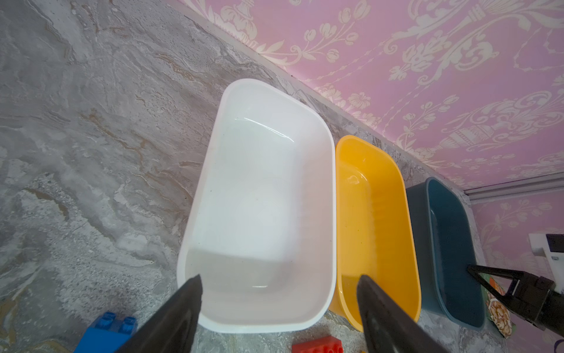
**Question:** Look at the blue lego near (108, 332): is the glossy white plastic tub near (259, 240) to its left or its right in the photo?
**Answer:** right

**Question:** keeping the gripper still, which horizontal direction in the frame should the yellow tub near (374, 238) go to line up with it?
**Answer:** left

**Question:** Moving the blue lego near (108, 332) toward the glossy white plastic tub near (259, 240): up or down, as seen in the picture?
**Answer:** up

**Question:** Answer farther or closer: relative to the camera, which way must the glossy white plastic tub near (259, 240) move to reach the blue lego near (108, 332)?
**Answer:** closer

**Question:** Would the fingertips move past the yellow tub near (374, 238) with the gripper advancing 400 mm?
**Answer:** yep

